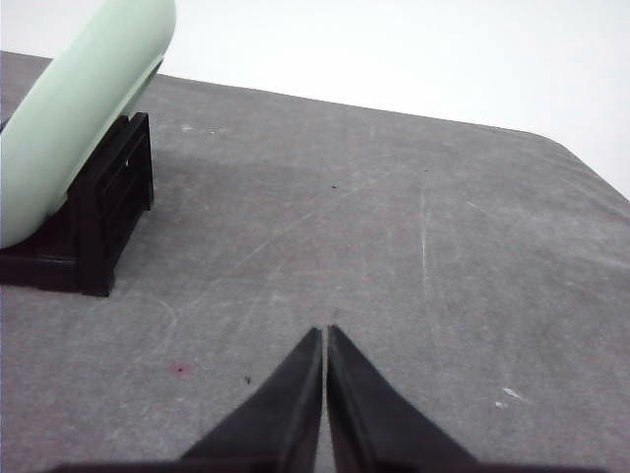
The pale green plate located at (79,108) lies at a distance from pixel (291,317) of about 0.168 meters.
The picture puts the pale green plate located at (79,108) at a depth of 0.200 meters.
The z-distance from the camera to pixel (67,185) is 0.229 meters.
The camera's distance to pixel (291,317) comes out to 0.292 meters.
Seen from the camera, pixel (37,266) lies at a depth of 0.267 meters.
